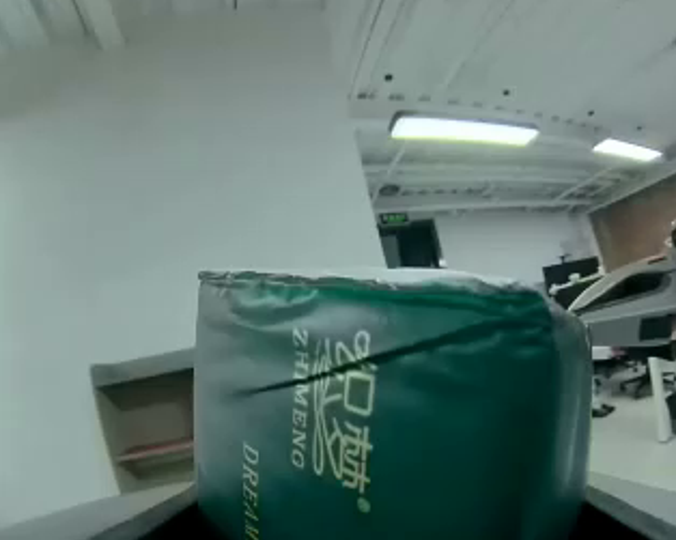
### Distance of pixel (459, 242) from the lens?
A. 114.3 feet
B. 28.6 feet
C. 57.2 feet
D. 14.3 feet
D

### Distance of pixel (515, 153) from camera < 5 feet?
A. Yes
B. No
B

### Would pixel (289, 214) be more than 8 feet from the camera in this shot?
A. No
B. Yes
A

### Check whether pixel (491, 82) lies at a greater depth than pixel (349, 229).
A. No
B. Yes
B

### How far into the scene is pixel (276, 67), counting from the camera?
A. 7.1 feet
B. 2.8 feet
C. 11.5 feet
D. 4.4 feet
D

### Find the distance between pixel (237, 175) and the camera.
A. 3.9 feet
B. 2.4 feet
A

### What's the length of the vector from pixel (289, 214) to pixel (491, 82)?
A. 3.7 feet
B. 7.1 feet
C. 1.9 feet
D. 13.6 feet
B

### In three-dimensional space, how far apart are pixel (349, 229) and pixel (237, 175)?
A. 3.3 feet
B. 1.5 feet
B

